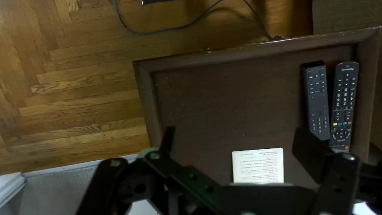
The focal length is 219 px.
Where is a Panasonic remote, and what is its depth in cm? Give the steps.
Location: (344, 98)
Endpoints: (332, 105), (354, 107)
Size in pixels = √((354 - 332)² + (107 - 105)²) = 22 px
Real size ≈ 4.8 cm
Distance from the camera = focal length · real size / size in pixels = 219 · 4.8 / 22 = 47.8 cm
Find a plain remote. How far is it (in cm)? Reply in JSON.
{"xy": [318, 98], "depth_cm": 47.8}
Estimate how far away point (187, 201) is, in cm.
9.5
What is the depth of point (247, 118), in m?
0.515
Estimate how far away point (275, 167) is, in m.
0.539
